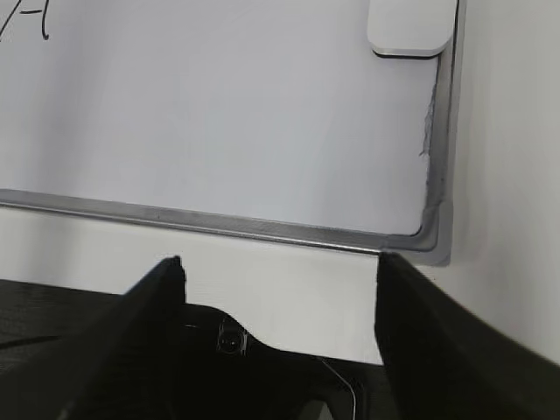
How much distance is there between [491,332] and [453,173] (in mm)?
250

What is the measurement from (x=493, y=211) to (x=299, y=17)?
215 mm

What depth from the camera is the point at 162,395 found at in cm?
10.2

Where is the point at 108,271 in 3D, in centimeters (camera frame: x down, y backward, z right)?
(6.3, -35.0, -14.0)

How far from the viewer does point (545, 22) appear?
322 millimetres

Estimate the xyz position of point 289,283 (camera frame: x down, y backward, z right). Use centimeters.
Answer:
(6.8, -32.3, 0.5)

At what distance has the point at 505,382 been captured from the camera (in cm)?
6.4

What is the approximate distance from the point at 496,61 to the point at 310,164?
6.21 inches

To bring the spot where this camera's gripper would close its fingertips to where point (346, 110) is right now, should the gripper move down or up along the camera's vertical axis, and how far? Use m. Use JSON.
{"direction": "up", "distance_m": 0.090}

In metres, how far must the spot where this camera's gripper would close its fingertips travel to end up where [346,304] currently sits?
0.204

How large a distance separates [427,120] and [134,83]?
24.8 cm

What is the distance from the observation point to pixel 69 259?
35.9 centimetres

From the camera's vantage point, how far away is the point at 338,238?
31.6cm

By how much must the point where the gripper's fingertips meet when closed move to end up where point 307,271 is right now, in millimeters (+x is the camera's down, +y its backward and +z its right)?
(33, -201, 20)

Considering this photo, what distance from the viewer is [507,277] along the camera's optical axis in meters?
0.294

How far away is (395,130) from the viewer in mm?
318

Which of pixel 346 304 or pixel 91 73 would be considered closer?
pixel 346 304

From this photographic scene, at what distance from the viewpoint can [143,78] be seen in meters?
0.378

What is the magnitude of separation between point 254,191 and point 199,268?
7.4cm

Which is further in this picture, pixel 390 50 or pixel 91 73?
pixel 91 73

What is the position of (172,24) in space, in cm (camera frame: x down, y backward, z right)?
(-15.1, -38.3, -9.7)

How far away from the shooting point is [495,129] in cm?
31.4

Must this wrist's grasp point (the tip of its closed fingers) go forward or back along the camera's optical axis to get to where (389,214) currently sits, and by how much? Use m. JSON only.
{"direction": "forward", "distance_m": 0.187}

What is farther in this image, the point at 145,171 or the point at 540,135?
the point at 145,171

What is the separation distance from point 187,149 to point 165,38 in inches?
4.21
